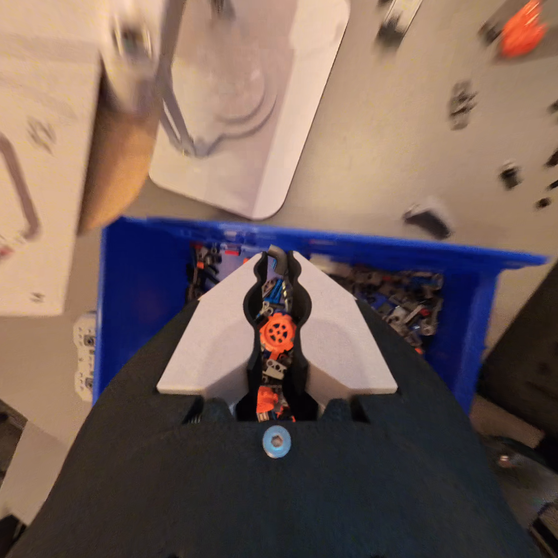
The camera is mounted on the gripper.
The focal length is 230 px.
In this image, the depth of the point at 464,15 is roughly 209 mm.
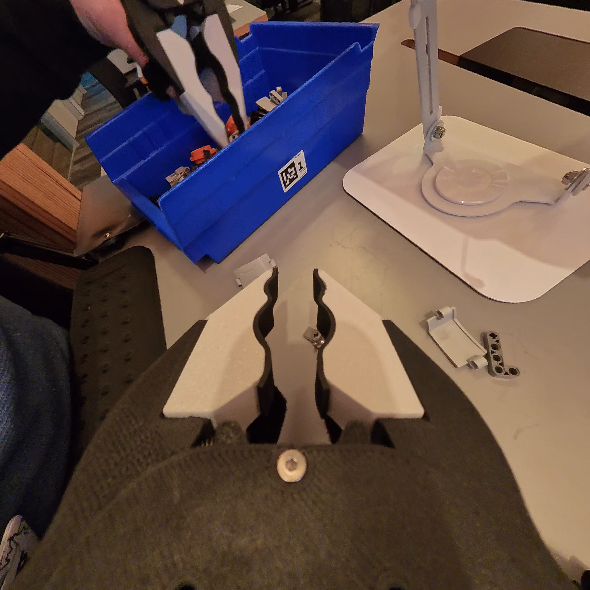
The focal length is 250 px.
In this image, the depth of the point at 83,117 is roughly 3609 mm.
